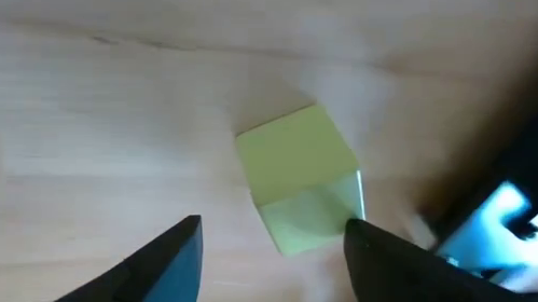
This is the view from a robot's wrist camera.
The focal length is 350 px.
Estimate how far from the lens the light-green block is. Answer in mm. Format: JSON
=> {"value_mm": 99}
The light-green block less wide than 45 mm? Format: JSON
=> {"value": true}
